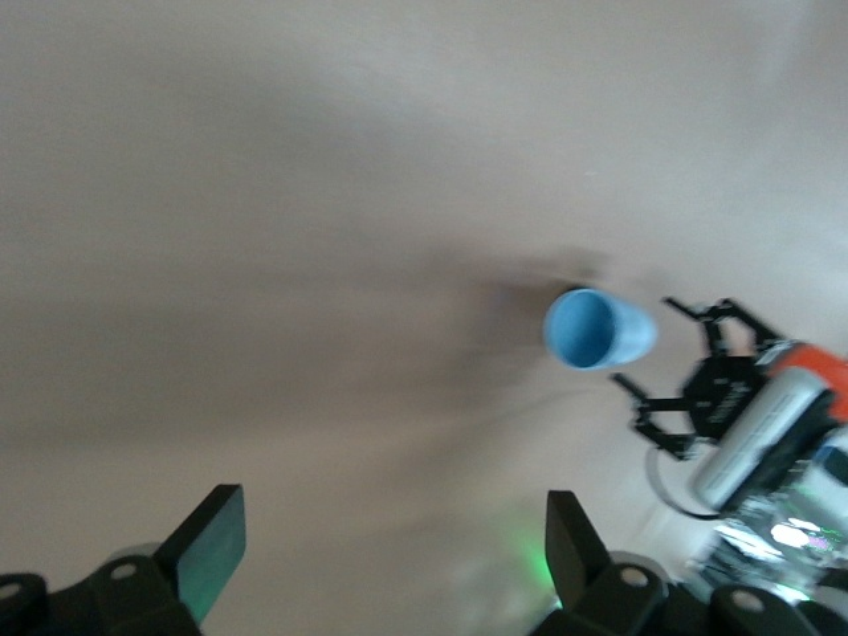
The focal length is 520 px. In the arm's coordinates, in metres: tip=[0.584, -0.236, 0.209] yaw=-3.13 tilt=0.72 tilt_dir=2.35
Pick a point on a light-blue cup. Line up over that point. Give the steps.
Light-blue cup: pixel (596, 330)
Spot straight below the gripper: (227, 264)
Gap right in the image ≈ 0.337 m
Gap up in the image ≈ -0.162 m
Image right, in the arm's axes = (cos(yaw), sin(yaw)) = (cos(-3.13), sin(-3.13)) = (-1.000, -0.012)
Image up, in the arm's axes = (-sin(yaw), cos(yaw)) = (0.012, -1.000)
Move = gap right × image right + gap up × image up = 0.337 × (-1.000, -0.012) + (-0.162) × (0.012, -1.000) = (-0.339, 0.158) m
New position = tip + move = (0.584, -0.236) + (-0.339, 0.158) = (0.245, -0.078) m
Length of the move = √((-0.339)² + 0.158²) = 0.374 m
Lined up to begin with (within 0.02 m)? 0.374 ≥ 0.02, so no
